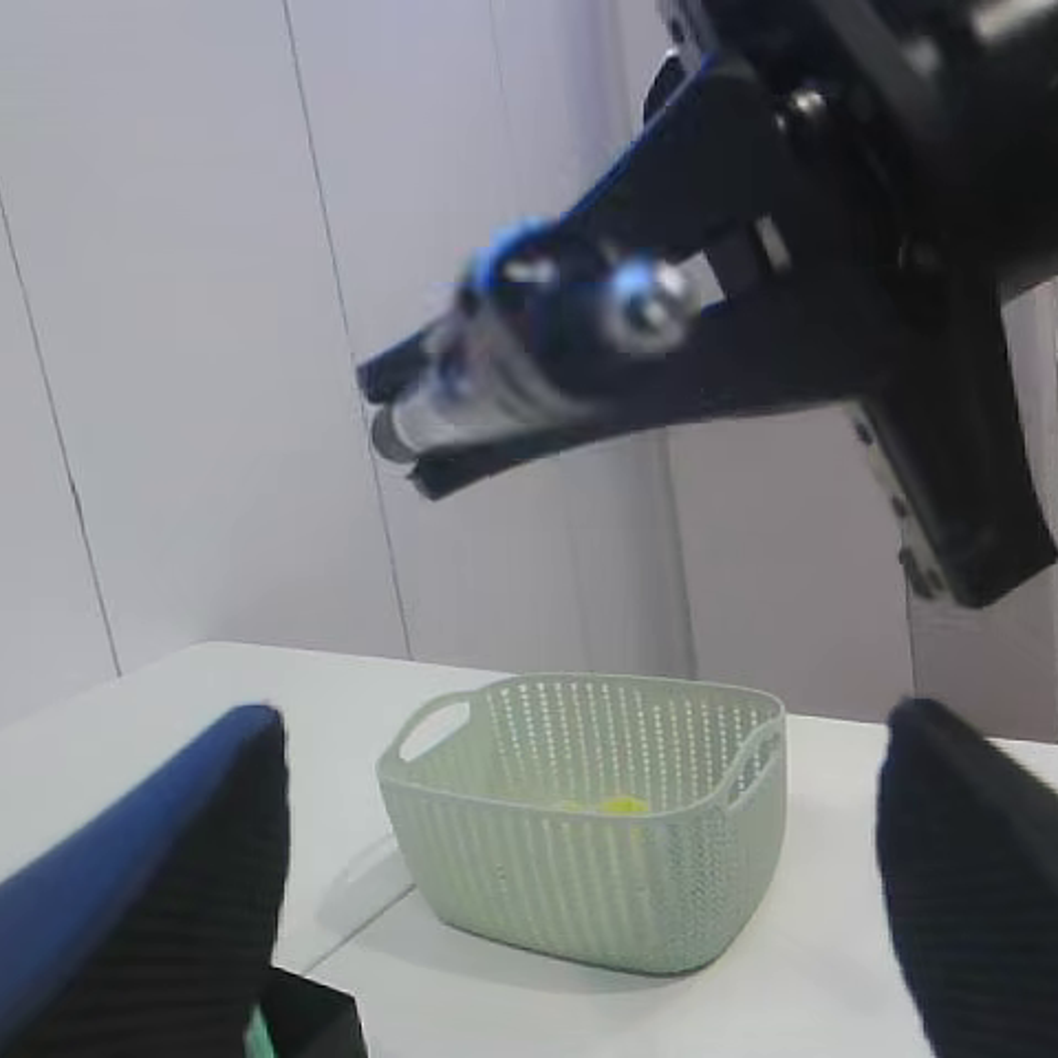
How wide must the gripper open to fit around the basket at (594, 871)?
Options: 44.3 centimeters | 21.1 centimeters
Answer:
21.1 centimeters
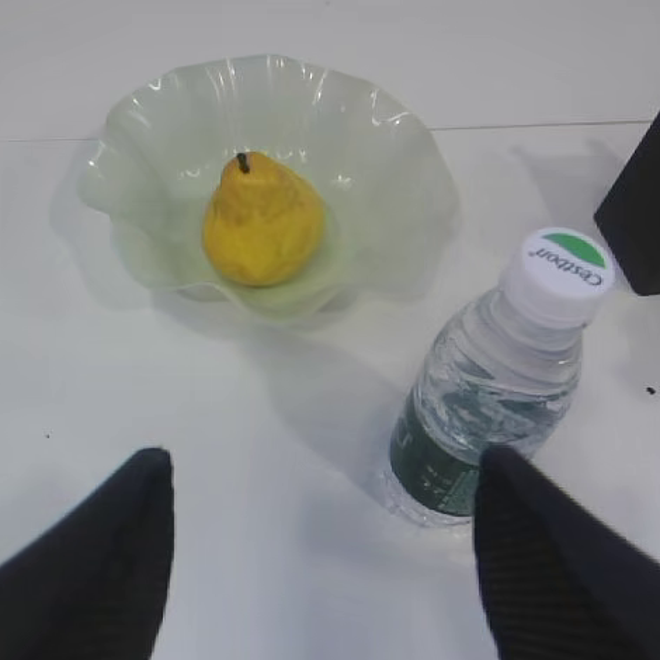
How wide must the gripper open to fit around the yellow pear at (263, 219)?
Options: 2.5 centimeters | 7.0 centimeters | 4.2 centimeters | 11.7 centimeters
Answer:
7.0 centimeters
